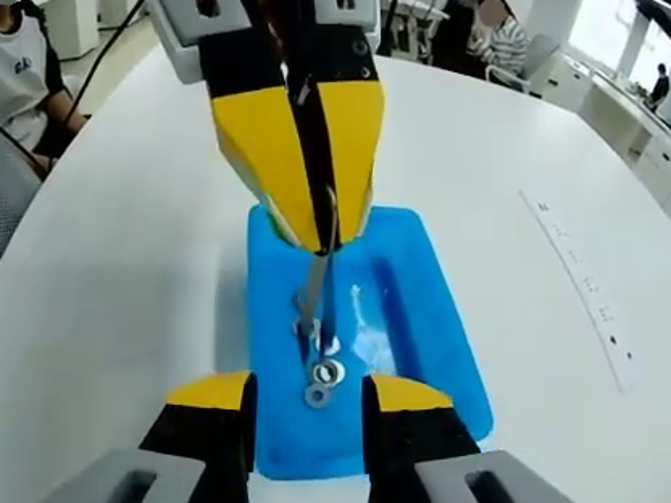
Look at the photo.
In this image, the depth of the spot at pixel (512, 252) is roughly 12.7 inches.
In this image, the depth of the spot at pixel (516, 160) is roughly 18.4 inches.
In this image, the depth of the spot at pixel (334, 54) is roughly 3.6 inches.
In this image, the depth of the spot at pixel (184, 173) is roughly 11.9 inches.
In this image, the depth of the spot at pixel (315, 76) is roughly 3.5 inches.
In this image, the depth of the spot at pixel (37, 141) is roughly 22.4 inches.
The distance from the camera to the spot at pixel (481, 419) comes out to 6.1 inches.
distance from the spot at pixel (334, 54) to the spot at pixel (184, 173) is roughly 10.1 inches
